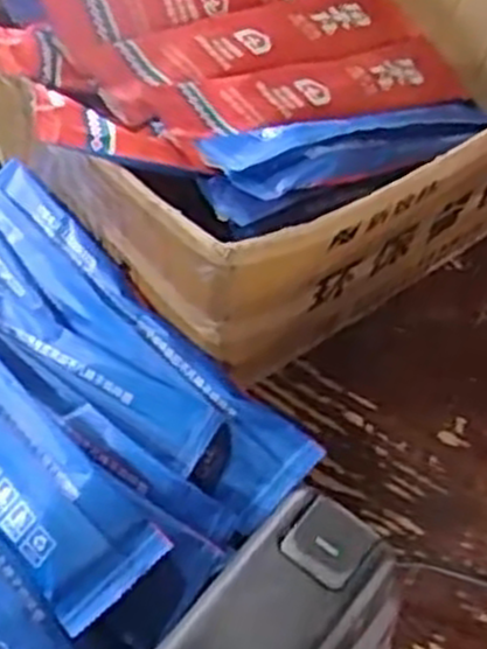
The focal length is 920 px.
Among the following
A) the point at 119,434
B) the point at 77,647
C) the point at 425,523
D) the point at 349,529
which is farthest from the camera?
the point at 425,523

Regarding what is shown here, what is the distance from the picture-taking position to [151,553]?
423mm

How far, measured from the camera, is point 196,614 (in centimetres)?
34.8

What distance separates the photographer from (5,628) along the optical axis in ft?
1.36

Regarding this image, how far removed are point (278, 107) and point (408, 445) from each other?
21.2 centimetres

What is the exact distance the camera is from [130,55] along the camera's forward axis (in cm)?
53.1

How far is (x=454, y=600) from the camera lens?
501 millimetres

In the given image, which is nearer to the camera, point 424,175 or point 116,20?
point 424,175

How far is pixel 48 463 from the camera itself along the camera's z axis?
1.450 ft

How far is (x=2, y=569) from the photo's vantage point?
16.93 inches

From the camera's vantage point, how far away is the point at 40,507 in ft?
1.41

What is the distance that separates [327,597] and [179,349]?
0.19 m

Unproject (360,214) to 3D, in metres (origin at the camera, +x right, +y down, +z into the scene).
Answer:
(0.059, -0.056, 0.468)

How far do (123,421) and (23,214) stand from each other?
0.561 feet

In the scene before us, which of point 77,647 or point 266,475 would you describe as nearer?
point 77,647

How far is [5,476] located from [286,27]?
356mm

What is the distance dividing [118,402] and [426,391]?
0.20 m

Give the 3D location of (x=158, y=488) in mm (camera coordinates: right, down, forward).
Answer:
(-42, 80, 454)

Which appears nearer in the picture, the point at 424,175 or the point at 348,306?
the point at 424,175

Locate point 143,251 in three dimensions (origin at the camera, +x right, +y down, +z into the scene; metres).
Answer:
(-0.056, -0.041, 0.504)

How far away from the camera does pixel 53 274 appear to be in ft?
1.79

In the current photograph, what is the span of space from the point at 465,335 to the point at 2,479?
309mm

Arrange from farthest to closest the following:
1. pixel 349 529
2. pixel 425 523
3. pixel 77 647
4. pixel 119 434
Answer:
1. pixel 425 523
2. pixel 119 434
3. pixel 77 647
4. pixel 349 529
